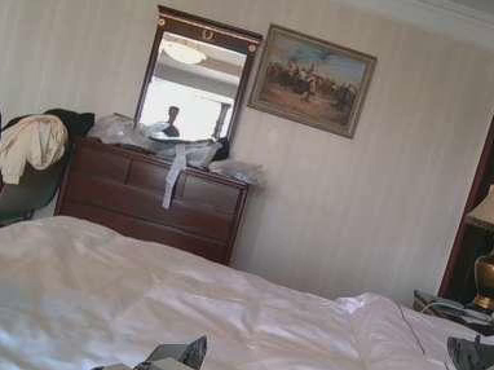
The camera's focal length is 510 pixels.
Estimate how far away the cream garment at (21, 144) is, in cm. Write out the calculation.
Real span ≈ 27.9 cm
Edges: (12, 127), (35, 168)
Span in the image = sqrt((35 - 12)^2 + (168 - 127)^2) = 47 px
Distance = focal length * real span / span in the image = 510 * 27.9 / 47 = 302.7 cm
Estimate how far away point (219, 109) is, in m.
3.650
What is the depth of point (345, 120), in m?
3.742
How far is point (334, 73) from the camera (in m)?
3.702
